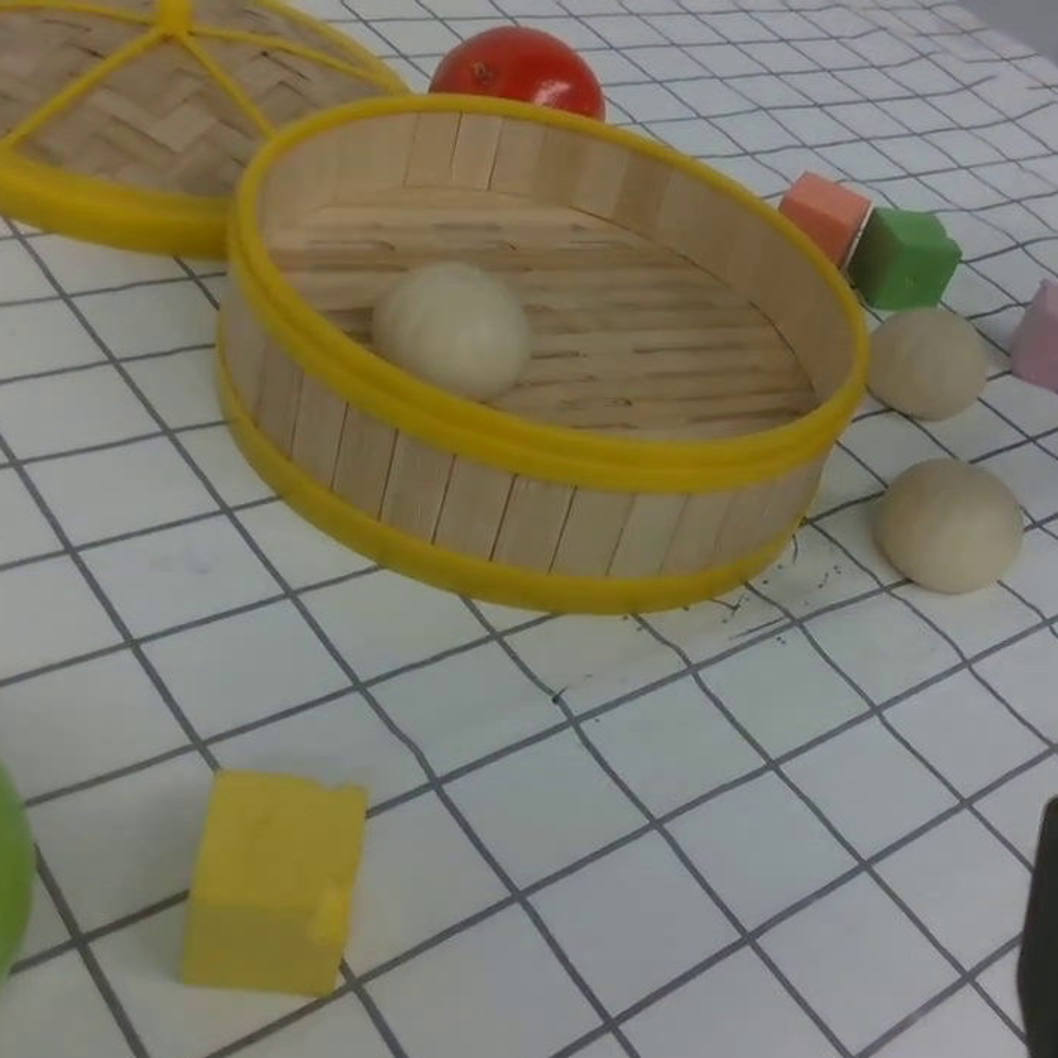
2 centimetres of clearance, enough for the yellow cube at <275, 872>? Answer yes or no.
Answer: no
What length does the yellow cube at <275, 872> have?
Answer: around 4.7 centimetres
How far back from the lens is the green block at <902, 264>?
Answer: around 63.2 centimetres
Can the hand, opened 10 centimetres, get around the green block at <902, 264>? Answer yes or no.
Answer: yes
